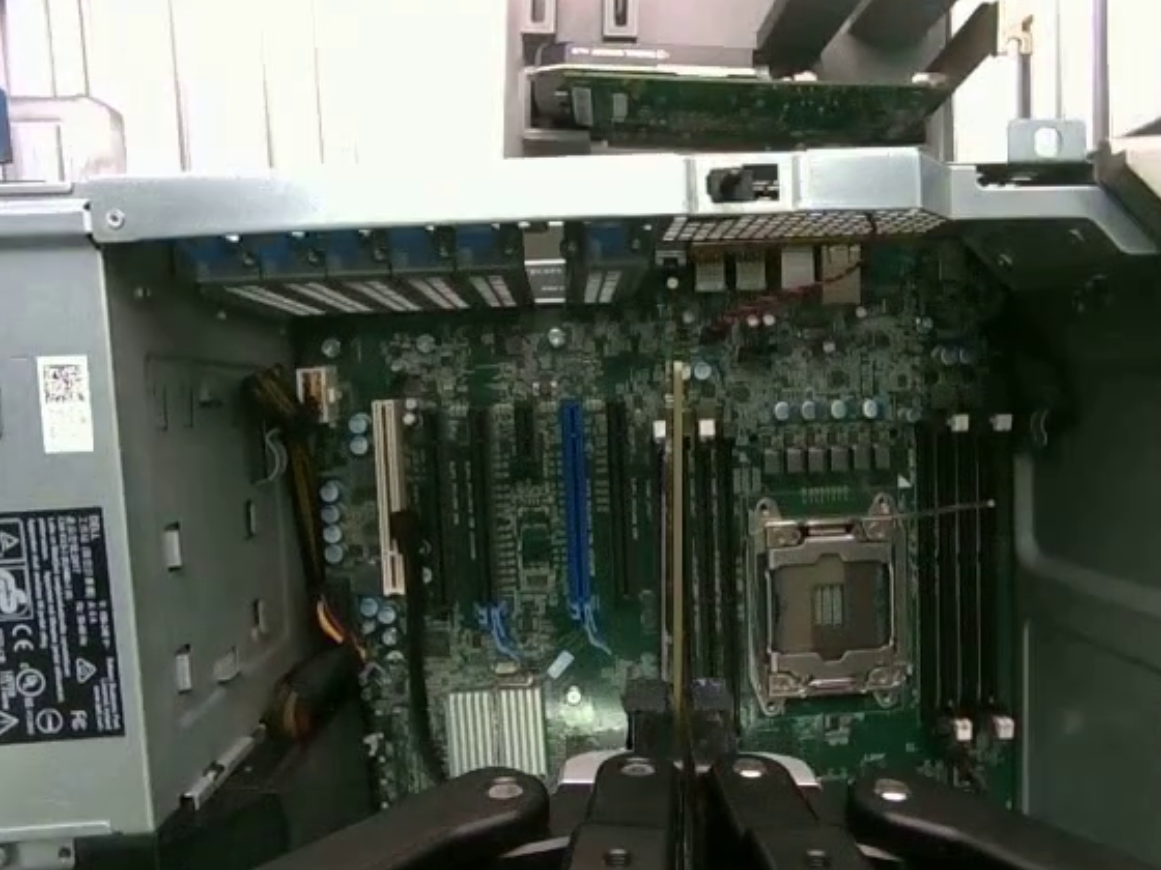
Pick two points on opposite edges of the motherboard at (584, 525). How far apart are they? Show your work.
True size ≈ 31.7 cm
Edges: (322, 529), (1008, 521)
Size in the image = √((1008 - 322)² + (529 - 521)²) = 686 px
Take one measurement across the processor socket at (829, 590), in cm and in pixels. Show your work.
True size ≈ 8.3 cm
Edges: (826, 519), (835, 695)
Size in the image = √((835 - 826)² + (695 - 519)²) = 176 px
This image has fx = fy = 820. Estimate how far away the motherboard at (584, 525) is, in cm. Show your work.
Distance from the camera = focal length × true size / size in the image = 820 × 31.7 / 686 = 37.9 cm
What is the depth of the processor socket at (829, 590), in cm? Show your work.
Distance from the camera = focal length × true size / size in the image = 820 × 8.3 / 176 = 38.7 cm
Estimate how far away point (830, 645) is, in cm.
38.1
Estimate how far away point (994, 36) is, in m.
0.27
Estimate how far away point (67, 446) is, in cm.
21.8
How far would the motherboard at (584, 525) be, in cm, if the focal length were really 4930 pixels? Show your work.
Distance from the camera = focal length × true size / size in the image = 4930 × 31.7 / 686 = 227.8 cm
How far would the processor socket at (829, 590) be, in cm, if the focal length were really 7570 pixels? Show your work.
Distance from the camera = focal length × true size / size in the image = 7570 × 8.3 / 176 = 357.0 cm
